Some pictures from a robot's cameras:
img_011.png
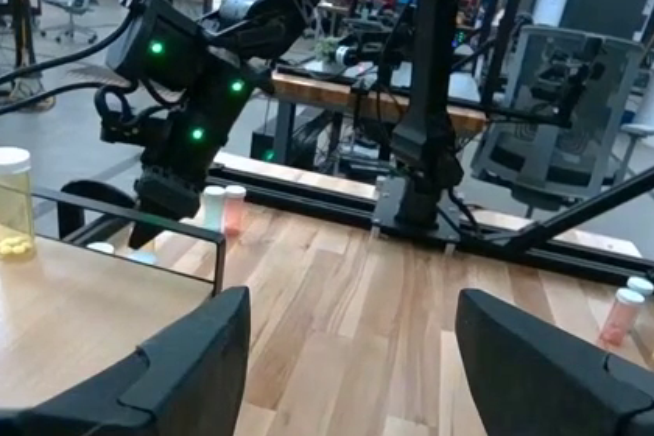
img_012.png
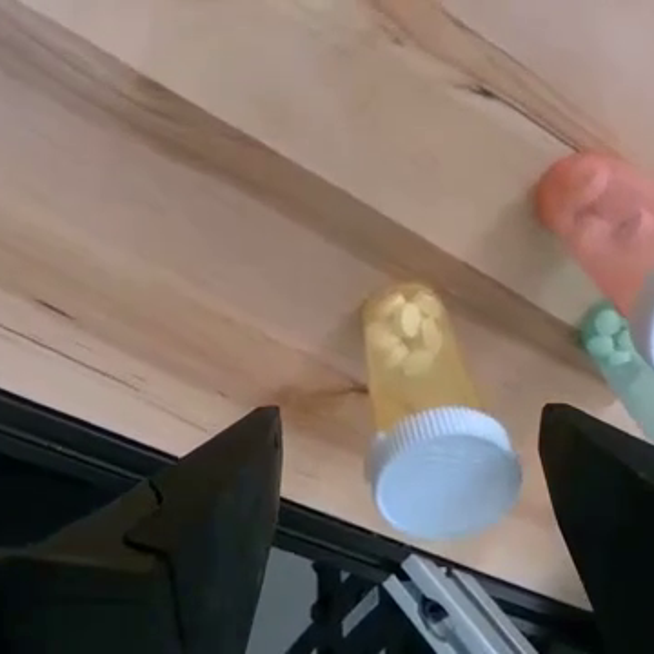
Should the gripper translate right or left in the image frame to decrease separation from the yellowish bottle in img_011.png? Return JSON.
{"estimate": "left"}
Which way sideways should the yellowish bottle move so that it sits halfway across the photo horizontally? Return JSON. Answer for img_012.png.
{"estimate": "left"}
